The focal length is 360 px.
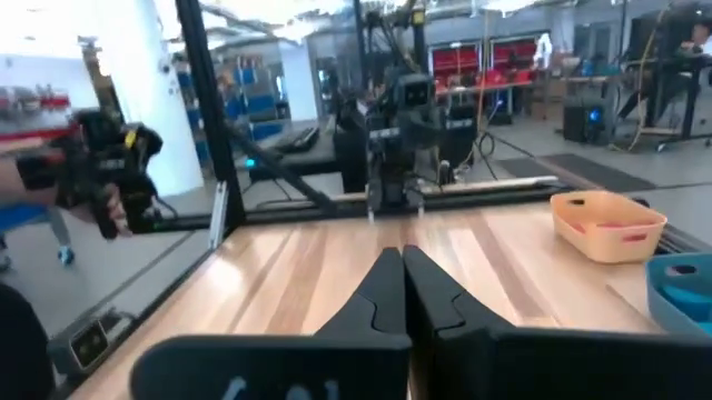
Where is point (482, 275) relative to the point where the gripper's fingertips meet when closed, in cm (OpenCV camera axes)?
(16.4, 8.6, 41.5)

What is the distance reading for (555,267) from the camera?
524 mm

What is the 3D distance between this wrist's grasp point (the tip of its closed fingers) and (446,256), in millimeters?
502

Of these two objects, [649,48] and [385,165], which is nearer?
[385,165]

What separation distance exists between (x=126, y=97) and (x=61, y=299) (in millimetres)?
2028

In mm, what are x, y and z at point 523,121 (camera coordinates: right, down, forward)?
(2106, -1062, 4697)

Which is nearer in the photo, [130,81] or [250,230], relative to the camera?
[250,230]

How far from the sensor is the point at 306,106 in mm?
4290

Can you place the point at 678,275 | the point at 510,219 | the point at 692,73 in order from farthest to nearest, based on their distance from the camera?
the point at 692,73, the point at 510,219, the point at 678,275

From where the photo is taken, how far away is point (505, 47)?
14.633ft

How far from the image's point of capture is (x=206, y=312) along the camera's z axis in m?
0.502

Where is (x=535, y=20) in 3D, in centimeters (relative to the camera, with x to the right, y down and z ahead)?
(208.8, -219.7, 430.9)

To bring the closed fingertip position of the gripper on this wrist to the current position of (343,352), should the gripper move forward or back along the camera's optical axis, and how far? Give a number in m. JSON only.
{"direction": "back", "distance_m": 0.074}

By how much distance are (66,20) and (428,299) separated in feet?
15.005

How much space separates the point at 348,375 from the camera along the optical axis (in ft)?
0.113

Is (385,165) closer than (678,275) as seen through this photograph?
No

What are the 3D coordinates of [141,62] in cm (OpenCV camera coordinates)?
(-213.5, -136.1, 347.1)

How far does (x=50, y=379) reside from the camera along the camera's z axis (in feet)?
1.271

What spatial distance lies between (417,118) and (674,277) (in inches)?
14.88

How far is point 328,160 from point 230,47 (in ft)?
11.817

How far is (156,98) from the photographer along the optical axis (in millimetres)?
3596

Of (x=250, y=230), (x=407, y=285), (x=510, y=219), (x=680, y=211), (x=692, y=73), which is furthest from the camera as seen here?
(x=692, y=73)

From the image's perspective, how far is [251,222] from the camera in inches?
32.18

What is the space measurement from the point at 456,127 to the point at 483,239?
20.2cm

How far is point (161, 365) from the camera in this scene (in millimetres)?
35

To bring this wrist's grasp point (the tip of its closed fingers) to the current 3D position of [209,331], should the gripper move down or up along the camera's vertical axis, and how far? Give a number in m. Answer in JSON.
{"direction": "down", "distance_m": 0.146}

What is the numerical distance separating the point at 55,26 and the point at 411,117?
14.257 ft
